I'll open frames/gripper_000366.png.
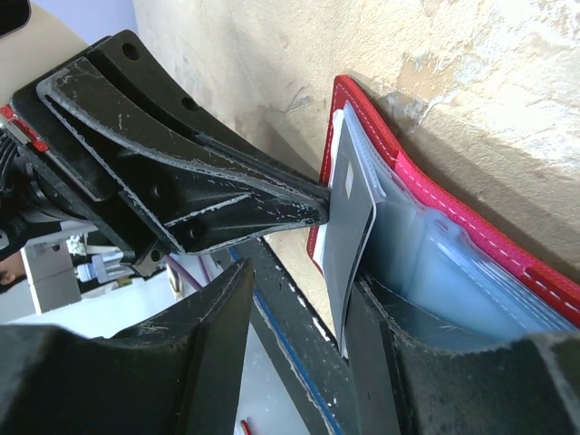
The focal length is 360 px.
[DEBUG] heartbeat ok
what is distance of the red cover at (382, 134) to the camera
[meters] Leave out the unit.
0.120

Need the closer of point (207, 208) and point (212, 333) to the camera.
point (212, 333)

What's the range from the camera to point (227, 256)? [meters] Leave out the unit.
0.359

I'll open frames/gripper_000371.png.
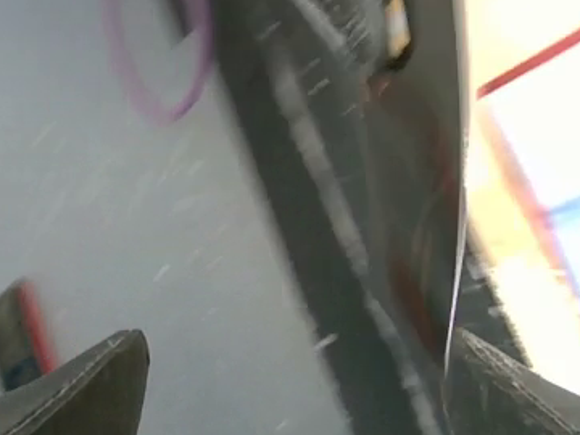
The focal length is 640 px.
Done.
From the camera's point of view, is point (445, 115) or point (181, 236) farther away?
point (181, 236)

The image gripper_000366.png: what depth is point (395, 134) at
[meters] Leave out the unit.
0.126

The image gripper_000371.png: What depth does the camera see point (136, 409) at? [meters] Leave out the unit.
0.138

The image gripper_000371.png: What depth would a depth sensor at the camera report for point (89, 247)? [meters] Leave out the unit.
0.504

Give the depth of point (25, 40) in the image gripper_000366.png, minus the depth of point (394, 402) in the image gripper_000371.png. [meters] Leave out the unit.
-0.211

